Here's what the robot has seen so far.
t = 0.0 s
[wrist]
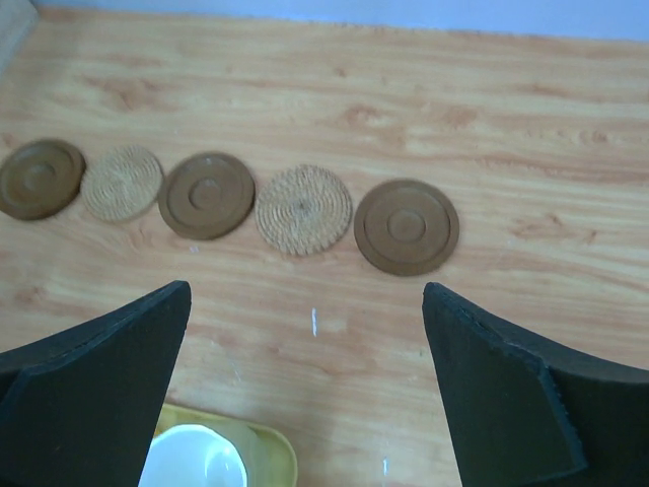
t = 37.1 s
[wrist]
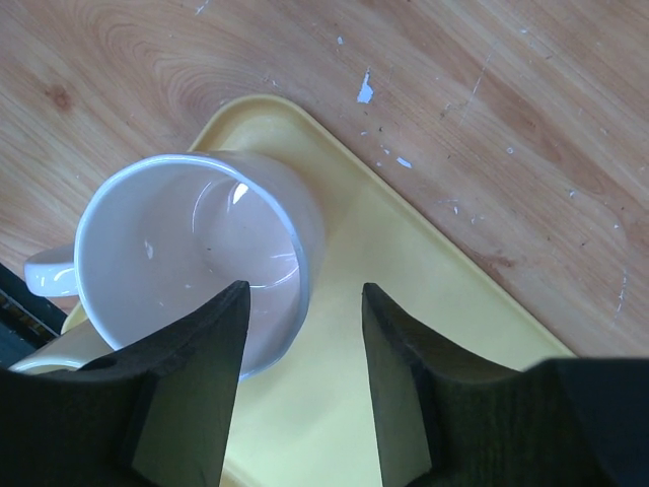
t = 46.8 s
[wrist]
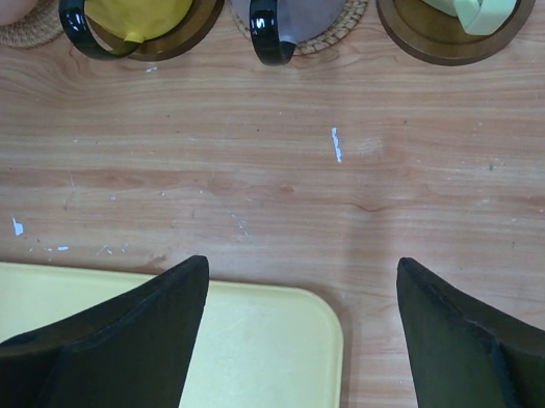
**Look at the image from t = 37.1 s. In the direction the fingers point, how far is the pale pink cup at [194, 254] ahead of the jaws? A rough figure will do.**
Approximately 0.05 m.

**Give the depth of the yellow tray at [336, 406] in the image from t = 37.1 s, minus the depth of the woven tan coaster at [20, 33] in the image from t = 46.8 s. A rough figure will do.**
-0.07 m.

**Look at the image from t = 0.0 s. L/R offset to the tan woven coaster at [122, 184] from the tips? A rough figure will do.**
Left 0.23 m.

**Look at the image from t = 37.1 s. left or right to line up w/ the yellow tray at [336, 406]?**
Right.

